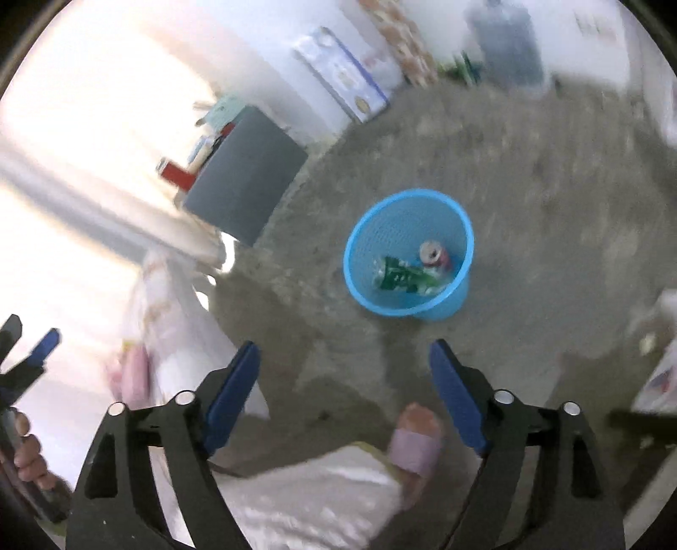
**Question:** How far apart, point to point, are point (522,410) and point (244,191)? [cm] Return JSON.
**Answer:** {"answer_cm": 120.6}

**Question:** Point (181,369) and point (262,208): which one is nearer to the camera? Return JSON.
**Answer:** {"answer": "point (181,369)"}

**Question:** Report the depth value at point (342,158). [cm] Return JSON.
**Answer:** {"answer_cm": 106.7}

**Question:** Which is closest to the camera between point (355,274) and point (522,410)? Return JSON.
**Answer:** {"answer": "point (522,410)"}

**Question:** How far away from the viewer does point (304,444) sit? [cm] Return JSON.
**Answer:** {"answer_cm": 63.1}

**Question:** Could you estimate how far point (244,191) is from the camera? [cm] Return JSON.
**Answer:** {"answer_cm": 105.6}

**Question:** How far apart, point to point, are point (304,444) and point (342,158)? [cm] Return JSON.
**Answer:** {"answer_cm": 110.2}

